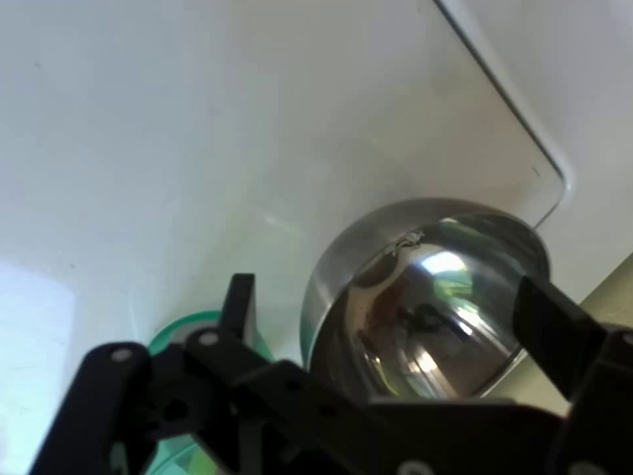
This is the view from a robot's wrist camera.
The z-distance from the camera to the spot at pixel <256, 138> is 21.5 centimetres.
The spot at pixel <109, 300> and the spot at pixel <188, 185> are 6.8 centimetres apart.
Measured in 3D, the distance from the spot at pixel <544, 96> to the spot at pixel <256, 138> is 15.1 centimetres.
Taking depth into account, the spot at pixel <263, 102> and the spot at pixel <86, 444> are 15.9 centimetres apart.
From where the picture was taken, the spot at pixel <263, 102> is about 20.8 centimetres away.
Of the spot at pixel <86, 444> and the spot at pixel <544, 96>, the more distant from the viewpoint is the spot at pixel <544, 96>.
